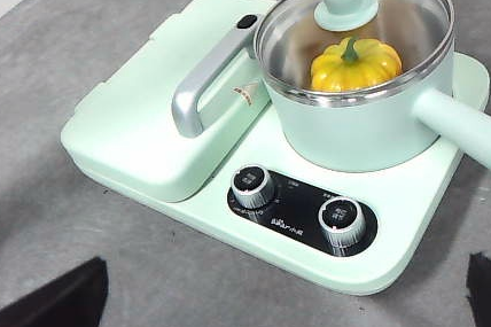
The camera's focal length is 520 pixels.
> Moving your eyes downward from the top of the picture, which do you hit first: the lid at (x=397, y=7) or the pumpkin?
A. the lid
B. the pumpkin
A
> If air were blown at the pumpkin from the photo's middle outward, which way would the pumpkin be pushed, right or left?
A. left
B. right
B
